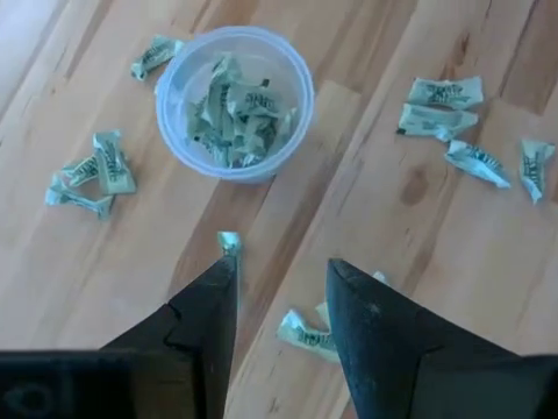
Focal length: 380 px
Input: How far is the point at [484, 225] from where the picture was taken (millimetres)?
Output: 318 millimetres
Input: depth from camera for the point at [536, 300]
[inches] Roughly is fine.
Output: 12 inches
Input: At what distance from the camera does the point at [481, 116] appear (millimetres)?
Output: 330 millimetres
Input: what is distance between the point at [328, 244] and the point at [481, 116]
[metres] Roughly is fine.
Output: 0.17 metres
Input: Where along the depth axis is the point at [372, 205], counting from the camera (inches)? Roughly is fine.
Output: 13 inches
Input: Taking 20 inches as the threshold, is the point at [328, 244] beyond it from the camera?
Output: No
